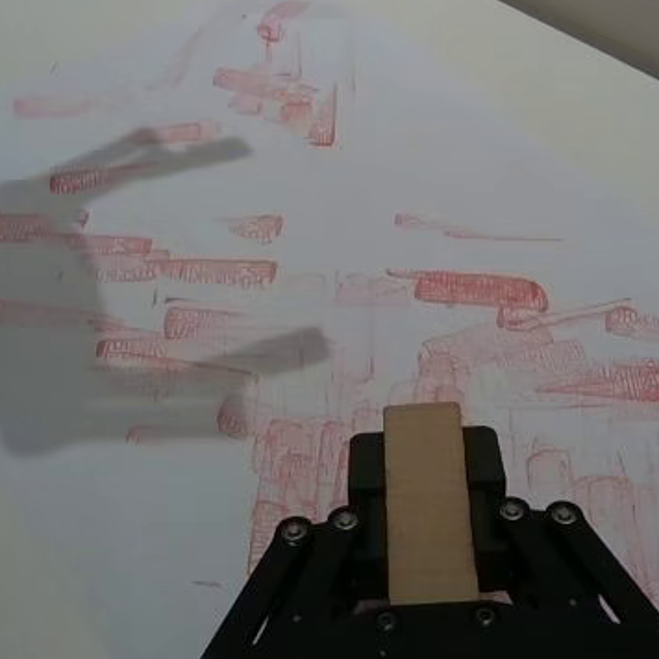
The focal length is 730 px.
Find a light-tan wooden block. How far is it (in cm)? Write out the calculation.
Position in the image: (424, 498)
Edges: (385, 507), (468, 500)
Apparent size = √((468 − 385)² + (507 − 500)²) = 83 px
Real size ≈ 1.7 cm
Depth = focal length × real size / apparent size = 730 × 1.7 / 83 = 15.0 cm
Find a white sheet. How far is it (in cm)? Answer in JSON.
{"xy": [165, 197], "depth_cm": 24.3}
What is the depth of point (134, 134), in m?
0.260
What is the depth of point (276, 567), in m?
0.133
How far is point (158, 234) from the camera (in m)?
0.233
